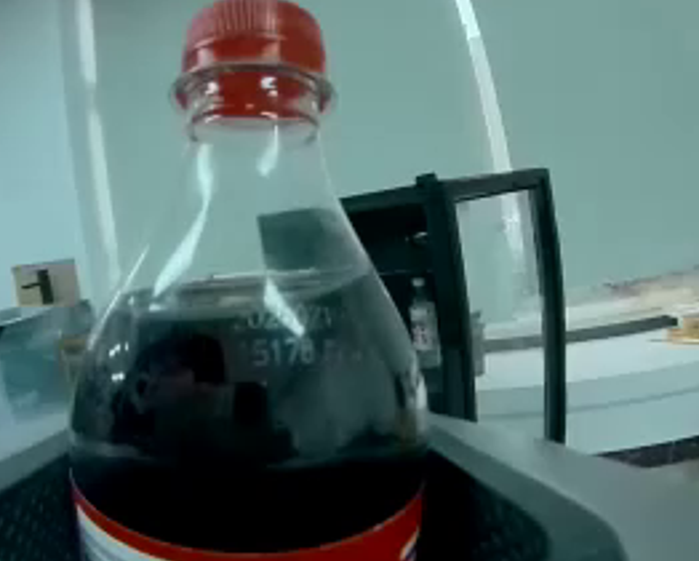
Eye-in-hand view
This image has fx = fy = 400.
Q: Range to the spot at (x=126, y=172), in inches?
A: It's roughly 66.8in from the lens.
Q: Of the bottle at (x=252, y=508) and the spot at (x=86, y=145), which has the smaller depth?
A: The bottle at (x=252, y=508) is the nearer one.
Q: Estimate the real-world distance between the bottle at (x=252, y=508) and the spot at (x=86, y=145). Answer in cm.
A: roughly 209.1cm
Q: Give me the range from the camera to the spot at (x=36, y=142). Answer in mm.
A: Roughly 1554mm.
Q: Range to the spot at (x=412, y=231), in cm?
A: That's 85.1cm.
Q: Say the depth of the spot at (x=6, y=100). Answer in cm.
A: Close to 154.8cm.
